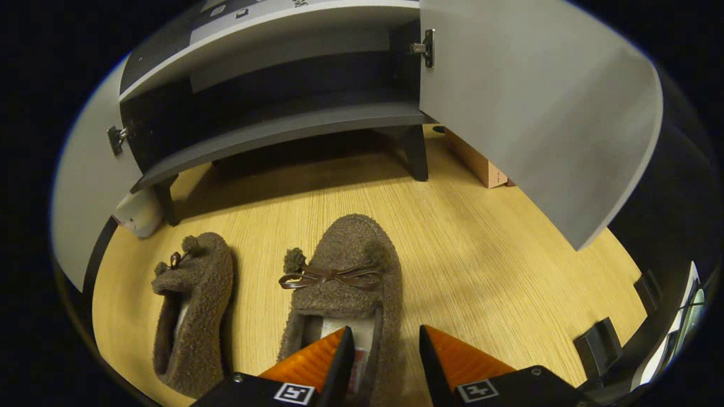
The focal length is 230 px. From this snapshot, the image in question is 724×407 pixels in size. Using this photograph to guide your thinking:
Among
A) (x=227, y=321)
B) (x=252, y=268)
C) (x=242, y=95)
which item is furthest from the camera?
(x=242, y=95)

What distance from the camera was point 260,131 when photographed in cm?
33.0

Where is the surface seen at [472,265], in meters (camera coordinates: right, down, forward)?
(0.130, 0.081, 0.234)

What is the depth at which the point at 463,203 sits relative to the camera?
323mm

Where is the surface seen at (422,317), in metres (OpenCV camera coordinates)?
(0.058, 0.128, 0.192)

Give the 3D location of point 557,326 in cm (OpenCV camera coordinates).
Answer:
(21.7, 14.9, 14.3)

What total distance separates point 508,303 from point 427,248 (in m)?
0.126

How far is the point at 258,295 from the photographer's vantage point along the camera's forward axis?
0.758ft

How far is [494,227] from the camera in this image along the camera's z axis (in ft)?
0.903

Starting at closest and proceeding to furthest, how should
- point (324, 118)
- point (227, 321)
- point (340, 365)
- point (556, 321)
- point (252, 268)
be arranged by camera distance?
point (340, 365)
point (556, 321)
point (227, 321)
point (252, 268)
point (324, 118)

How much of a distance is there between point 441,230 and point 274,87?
0.555 metres

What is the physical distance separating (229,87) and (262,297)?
57.2cm

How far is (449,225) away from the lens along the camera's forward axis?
11.42 inches

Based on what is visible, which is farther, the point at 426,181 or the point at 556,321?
the point at 426,181

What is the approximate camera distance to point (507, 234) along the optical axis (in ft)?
0.861

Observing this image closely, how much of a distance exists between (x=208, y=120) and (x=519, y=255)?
0.761 m

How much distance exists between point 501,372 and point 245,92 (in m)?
0.696

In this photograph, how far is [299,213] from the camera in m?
0.342

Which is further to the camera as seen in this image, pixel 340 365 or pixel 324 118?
pixel 324 118

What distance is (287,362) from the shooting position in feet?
0.263

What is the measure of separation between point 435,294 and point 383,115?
0.961 feet

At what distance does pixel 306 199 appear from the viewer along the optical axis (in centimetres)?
36.7

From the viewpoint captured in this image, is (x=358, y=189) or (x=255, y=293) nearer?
(x=255, y=293)
